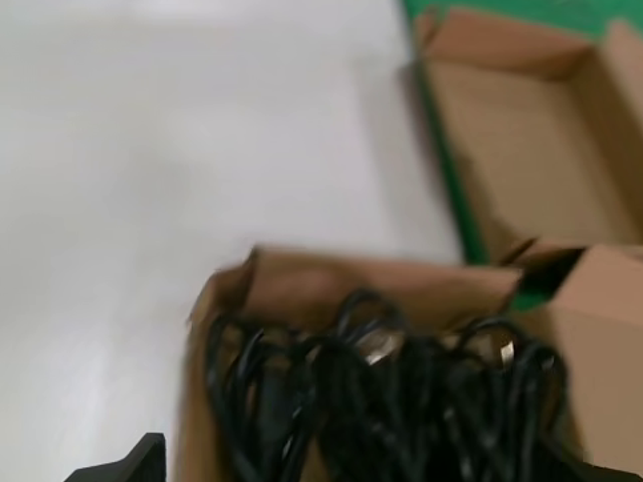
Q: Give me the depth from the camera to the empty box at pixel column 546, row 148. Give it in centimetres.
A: Close to 49.2 cm.
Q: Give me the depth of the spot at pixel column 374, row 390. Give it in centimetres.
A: Close to 28.1 cm.
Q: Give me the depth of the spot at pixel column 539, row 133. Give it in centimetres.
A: Close to 49.8 cm.
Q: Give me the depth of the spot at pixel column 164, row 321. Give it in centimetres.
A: Close to 30.8 cm.
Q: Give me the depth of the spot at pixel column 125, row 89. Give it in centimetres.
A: Close to 38.5 cm.
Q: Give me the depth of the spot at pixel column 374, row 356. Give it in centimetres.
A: Close to 30.6 cm.
